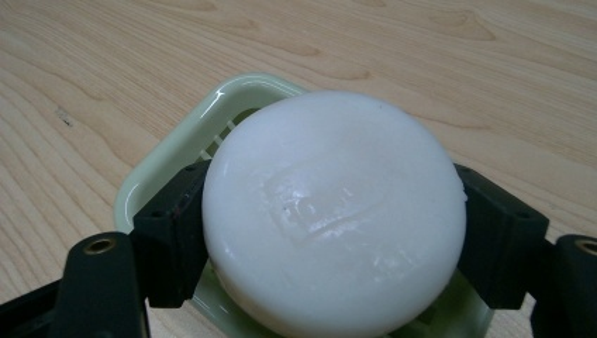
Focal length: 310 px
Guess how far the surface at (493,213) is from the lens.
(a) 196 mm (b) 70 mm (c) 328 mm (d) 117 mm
(b)
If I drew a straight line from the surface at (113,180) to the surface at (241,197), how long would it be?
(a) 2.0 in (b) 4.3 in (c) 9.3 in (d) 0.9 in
(b)
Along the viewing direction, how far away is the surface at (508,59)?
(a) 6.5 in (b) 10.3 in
(a)
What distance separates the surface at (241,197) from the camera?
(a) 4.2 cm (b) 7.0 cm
(b)
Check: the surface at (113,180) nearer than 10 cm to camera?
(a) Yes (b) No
(b)
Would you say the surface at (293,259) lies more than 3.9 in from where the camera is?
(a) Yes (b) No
(b)
